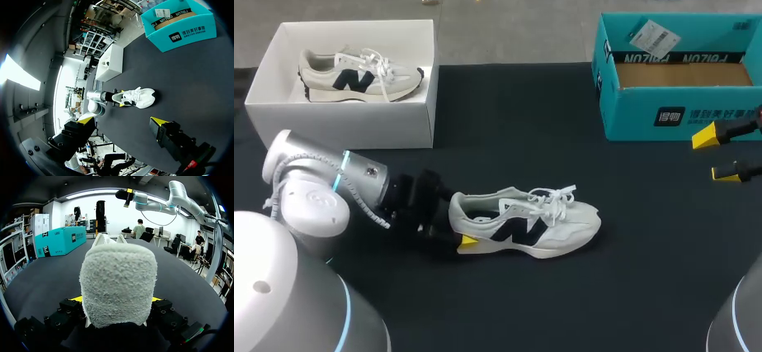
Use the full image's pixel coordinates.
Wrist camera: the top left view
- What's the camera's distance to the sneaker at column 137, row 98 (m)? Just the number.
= 0.39
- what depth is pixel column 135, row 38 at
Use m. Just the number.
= 1.92
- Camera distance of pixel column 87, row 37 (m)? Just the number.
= 2.73
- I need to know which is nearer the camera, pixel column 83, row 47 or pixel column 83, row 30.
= pixel column 83, row 30
